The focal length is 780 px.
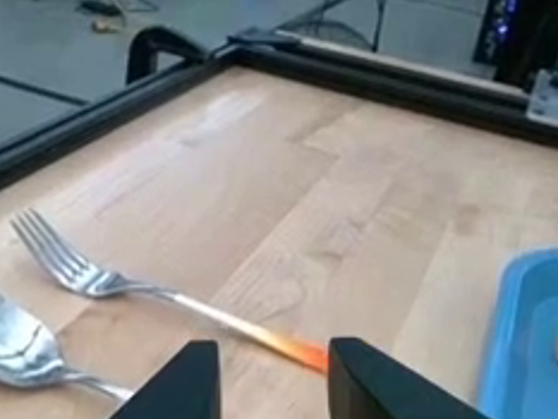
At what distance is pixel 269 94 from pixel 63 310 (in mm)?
403

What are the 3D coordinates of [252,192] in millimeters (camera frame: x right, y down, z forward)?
(-19, -11, 531)

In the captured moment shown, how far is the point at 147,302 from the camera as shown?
0.394m

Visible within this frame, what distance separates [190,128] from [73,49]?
10.641 ft

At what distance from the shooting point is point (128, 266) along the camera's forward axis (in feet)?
1.380

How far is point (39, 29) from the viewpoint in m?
3.852

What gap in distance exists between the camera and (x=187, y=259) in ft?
1.435

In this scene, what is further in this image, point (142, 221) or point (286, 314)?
point (142, 221)

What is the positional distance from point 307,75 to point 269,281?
38.9 centimetres

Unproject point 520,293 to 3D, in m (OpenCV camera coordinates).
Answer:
(0.131, 0.046, 0.439)

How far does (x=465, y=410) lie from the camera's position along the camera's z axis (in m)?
0.083

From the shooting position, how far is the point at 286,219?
0.506 metres

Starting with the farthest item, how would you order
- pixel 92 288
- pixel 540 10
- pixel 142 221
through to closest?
1. pixel 540 10
2. pixel 142 221
3. pixel 92 288

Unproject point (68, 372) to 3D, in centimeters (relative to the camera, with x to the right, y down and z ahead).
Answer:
(-9.1, 7.0, 32.6)

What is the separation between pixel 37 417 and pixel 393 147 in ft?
1.396

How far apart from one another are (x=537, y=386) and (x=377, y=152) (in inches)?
11.41

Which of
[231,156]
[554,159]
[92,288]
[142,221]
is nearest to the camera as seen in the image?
[92,288]

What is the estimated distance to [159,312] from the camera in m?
0.389

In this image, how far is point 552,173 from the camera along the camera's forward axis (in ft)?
2.172

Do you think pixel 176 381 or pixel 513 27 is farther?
pixel 513 27

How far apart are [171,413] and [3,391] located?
26.4 centimetres

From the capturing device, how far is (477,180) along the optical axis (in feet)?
2.047

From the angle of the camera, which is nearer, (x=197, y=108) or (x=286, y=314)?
(x=286, y=314)
